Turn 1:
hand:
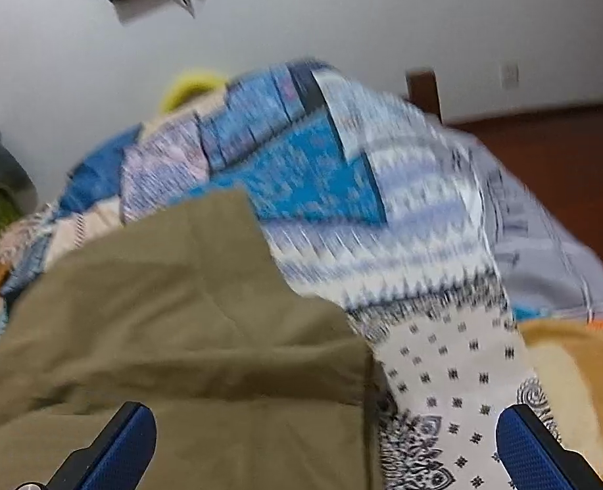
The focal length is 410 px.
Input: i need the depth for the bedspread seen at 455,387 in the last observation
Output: 22.8 cm
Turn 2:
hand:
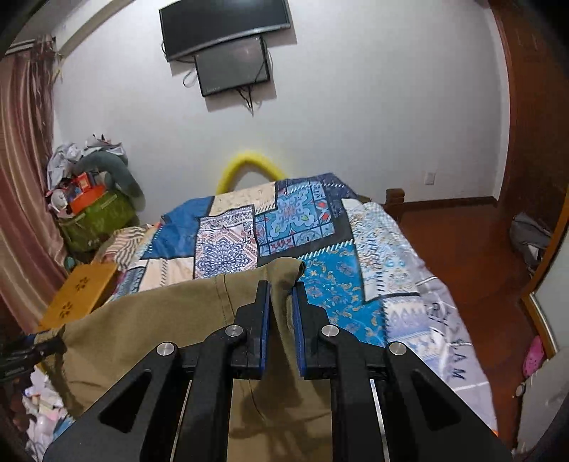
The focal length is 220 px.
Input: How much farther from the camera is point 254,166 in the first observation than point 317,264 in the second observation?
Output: 17.6 cm
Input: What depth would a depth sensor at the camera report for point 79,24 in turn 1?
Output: 122.5 cm
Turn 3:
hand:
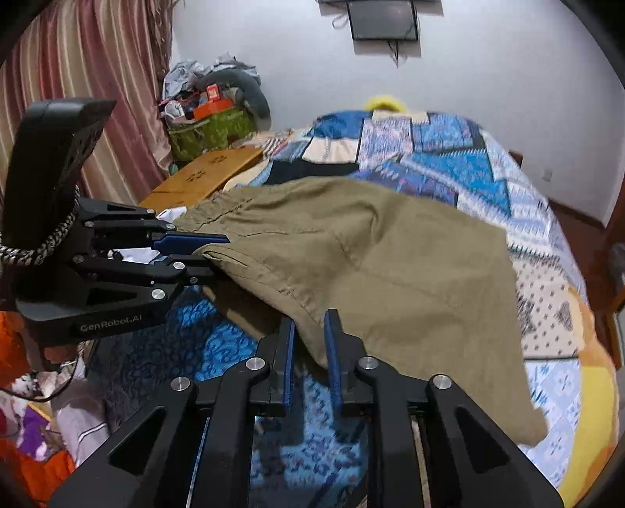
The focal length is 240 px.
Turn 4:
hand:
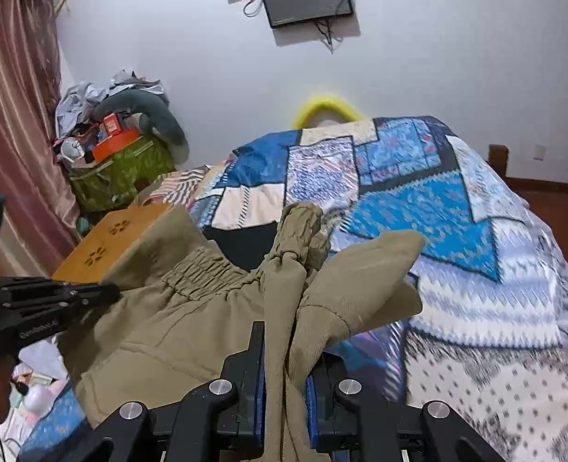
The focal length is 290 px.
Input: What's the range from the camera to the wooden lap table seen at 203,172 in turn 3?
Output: 78.7 cm
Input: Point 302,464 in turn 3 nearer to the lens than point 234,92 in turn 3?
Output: yes
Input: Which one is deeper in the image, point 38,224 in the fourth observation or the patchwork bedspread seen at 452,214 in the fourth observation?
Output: point 38,224 in the fourth observation
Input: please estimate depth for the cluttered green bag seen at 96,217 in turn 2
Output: 107.9 cm
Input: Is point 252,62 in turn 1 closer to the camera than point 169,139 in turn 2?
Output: no
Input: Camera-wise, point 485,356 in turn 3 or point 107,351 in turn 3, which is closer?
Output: point 485,356 in turn 3
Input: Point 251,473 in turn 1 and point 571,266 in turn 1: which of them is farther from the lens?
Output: point 571,266 in turn 1
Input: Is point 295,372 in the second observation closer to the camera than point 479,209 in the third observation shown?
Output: yes
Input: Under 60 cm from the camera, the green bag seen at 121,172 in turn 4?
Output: no
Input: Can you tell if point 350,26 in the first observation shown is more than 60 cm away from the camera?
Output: yes
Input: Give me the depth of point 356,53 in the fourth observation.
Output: 118.4 cm
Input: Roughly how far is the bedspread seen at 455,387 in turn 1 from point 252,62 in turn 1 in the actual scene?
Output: 145.2 cm
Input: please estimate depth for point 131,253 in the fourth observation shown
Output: 25.5 cm
